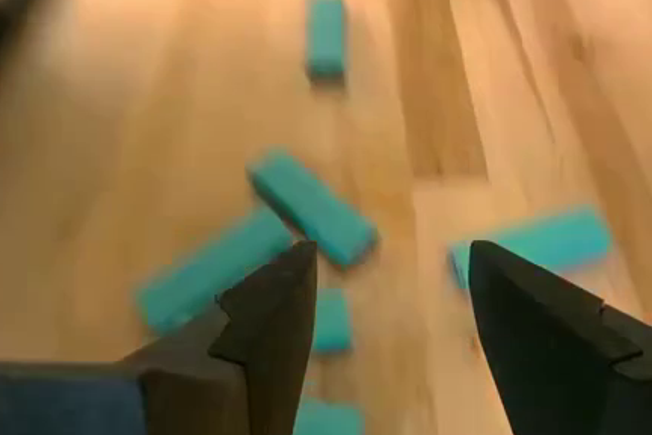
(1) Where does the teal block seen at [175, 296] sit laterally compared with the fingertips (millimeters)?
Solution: Something like 87mm to the left.
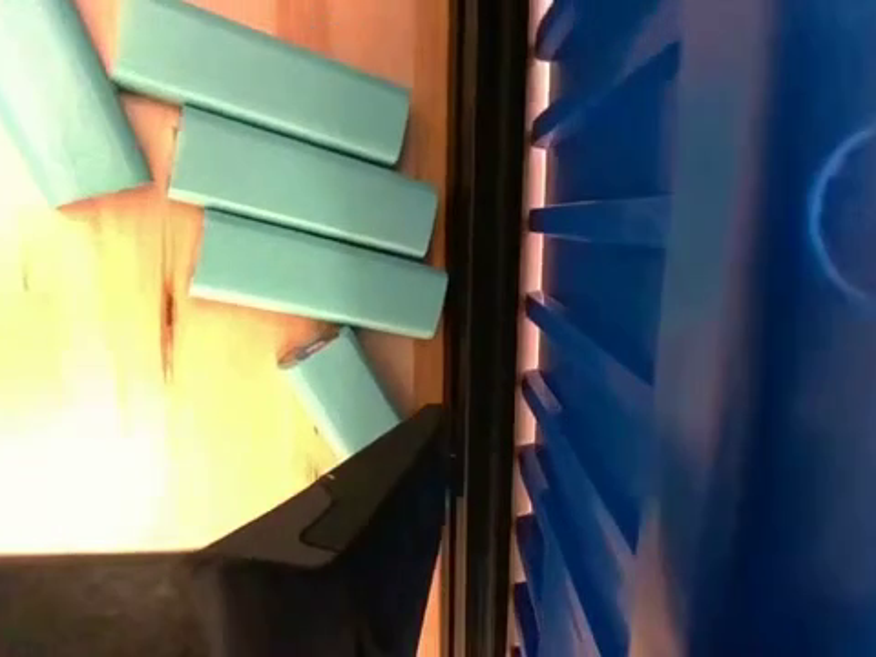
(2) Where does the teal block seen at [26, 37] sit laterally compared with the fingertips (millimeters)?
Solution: Something like 133mm to the left.
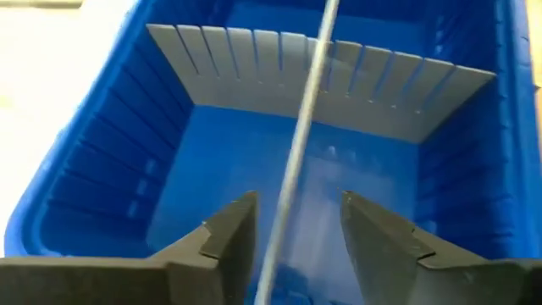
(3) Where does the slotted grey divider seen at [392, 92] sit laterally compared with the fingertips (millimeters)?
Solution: Something like 134mm to the right.
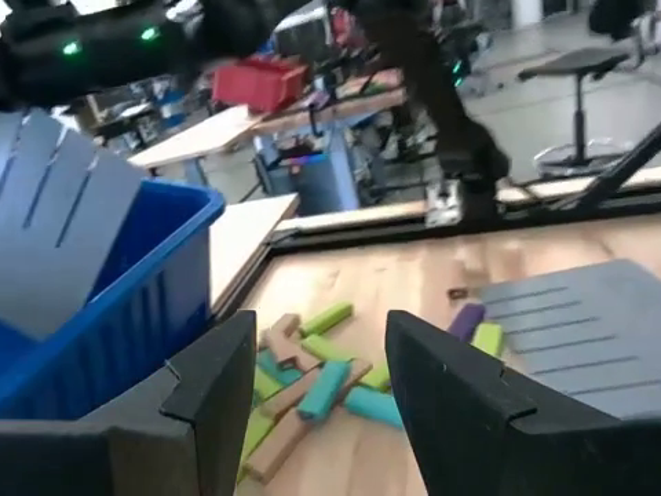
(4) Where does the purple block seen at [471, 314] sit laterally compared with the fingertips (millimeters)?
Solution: Something like 197mm to the right.
